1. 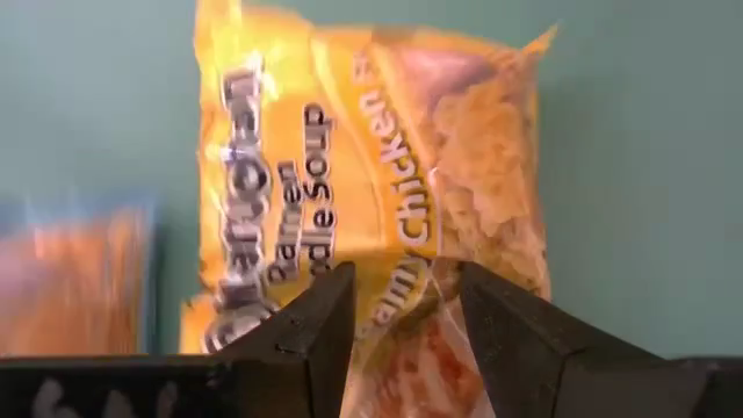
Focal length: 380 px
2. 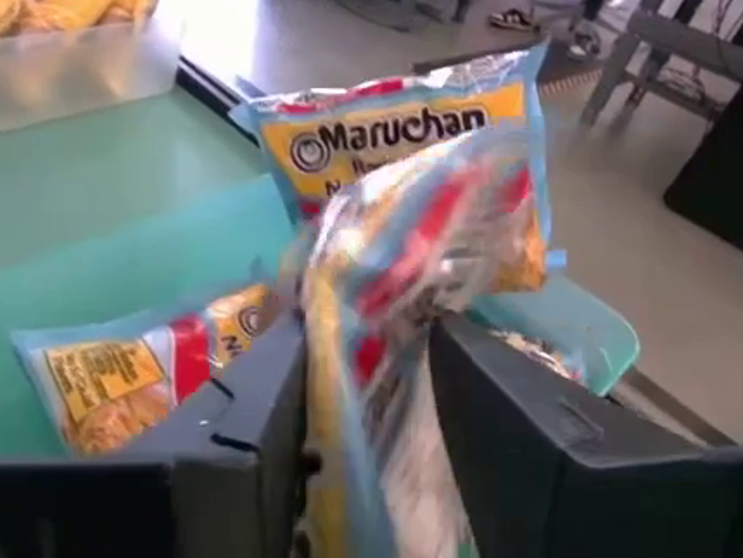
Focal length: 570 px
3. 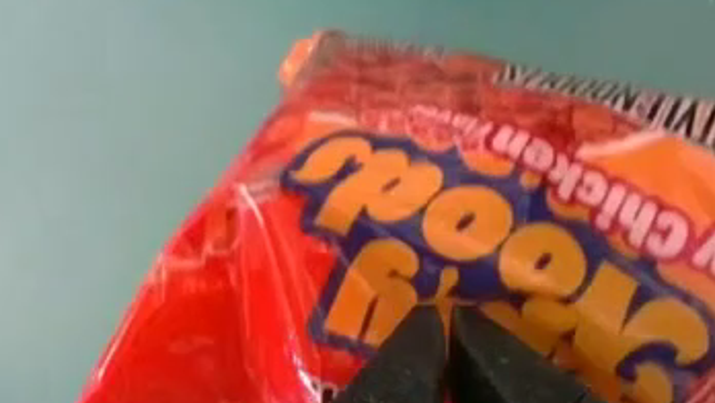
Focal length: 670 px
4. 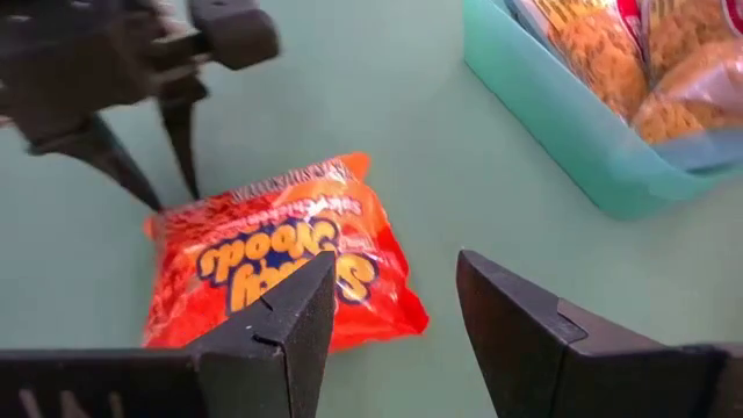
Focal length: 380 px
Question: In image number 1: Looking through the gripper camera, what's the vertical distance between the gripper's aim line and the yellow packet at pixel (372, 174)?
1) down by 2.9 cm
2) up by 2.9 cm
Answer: 2

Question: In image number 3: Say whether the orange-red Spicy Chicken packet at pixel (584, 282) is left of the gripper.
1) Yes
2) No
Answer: 2

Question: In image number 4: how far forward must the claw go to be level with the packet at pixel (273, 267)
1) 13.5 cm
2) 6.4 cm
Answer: 2

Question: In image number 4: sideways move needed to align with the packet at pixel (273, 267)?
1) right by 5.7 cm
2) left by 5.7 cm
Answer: 2

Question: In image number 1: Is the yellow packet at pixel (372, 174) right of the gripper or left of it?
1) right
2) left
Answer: 2

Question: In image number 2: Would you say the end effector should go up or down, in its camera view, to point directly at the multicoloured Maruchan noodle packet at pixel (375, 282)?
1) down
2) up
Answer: 2

